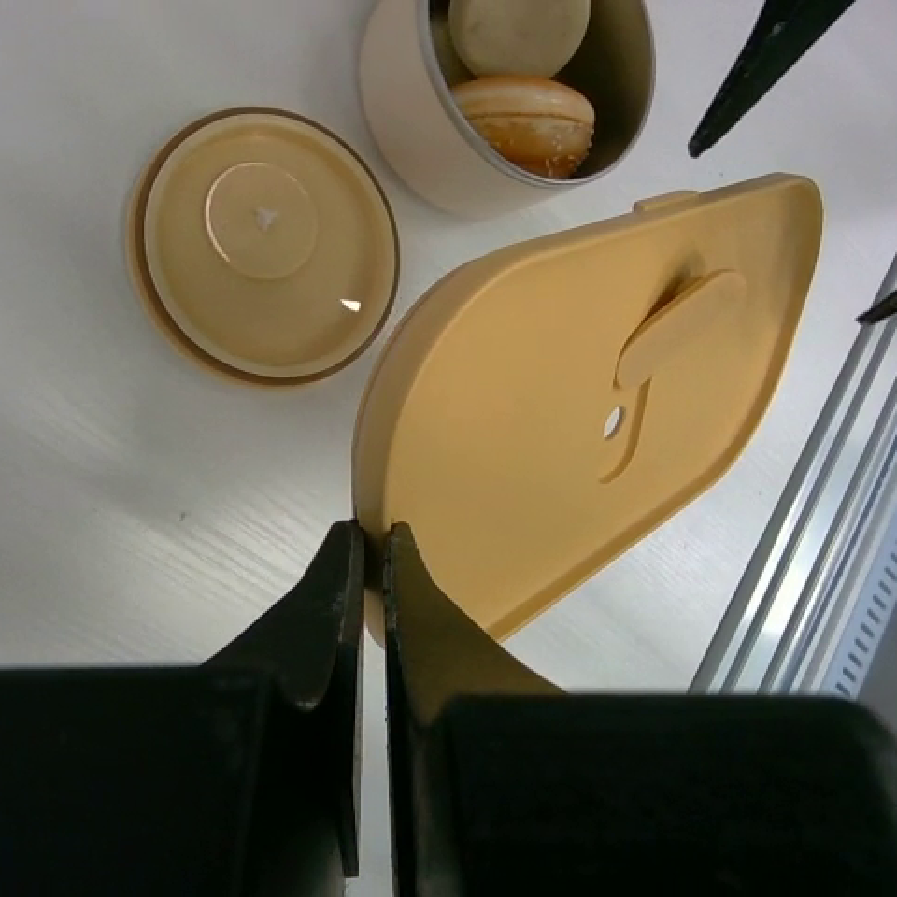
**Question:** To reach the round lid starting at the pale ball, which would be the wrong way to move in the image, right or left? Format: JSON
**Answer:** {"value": "right"}

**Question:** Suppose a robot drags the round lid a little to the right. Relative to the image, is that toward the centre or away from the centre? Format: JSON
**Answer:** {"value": "toward the centre"}

